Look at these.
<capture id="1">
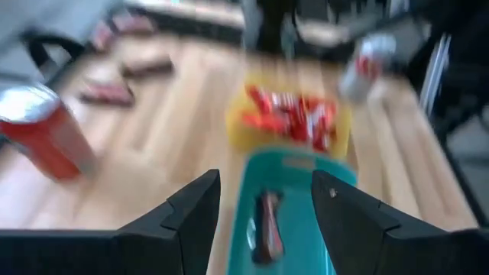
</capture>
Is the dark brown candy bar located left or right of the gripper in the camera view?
left
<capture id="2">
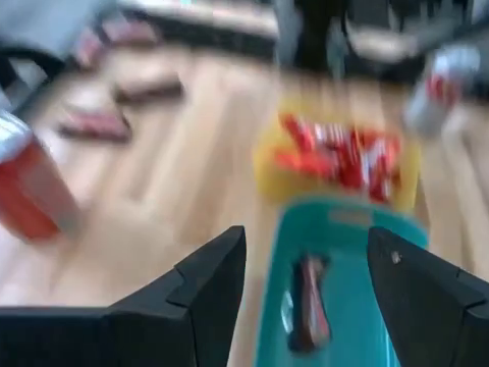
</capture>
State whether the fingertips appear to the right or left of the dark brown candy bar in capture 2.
right
